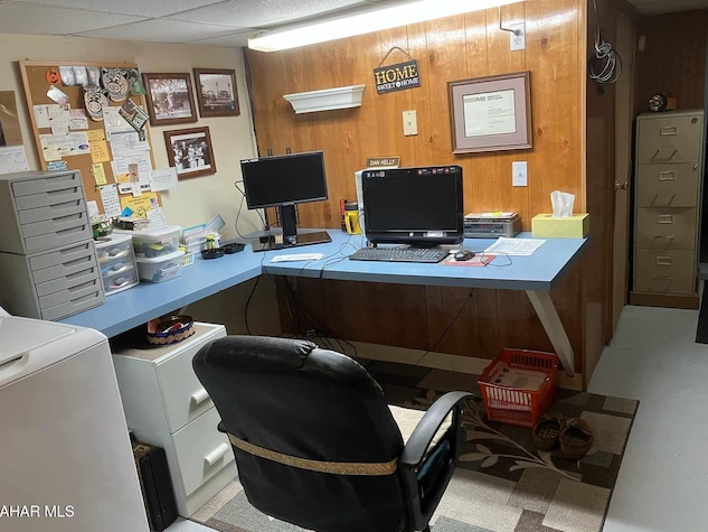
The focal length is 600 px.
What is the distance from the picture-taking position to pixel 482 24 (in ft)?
9.45

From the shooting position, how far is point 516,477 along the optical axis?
7.92 feet

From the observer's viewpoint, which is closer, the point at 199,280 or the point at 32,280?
the point at 32,280

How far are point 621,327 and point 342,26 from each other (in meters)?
2.60

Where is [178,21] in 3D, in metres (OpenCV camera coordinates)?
(-0.77, -1.06, 2.60)

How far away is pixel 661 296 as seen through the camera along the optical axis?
4.14 metres

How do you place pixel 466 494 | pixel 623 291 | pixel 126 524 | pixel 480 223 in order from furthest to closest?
1. pixel 623 291
2. pixel 480 223
3. pixel 466 494
4. pixel 126 524

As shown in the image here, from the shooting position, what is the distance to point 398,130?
3.25m

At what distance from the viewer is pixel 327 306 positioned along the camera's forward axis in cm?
385

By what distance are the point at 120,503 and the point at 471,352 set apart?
6.72 ft

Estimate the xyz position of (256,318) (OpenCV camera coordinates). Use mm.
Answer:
(-631, 341, 3865)

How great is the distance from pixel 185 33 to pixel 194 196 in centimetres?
88

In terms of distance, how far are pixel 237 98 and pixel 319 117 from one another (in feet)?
1.79

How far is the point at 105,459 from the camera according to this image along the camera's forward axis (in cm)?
190

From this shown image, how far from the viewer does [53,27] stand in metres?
2.47

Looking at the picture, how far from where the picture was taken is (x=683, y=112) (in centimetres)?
382

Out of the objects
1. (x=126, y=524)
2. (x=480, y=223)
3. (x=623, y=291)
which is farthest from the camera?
(x=623, y=291)

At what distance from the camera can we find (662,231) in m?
4.05

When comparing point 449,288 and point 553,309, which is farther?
point 449,288

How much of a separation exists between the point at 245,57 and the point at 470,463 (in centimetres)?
264

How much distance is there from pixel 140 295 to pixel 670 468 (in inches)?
90.1

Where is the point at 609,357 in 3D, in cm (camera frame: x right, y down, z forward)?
(147, 53, 344)
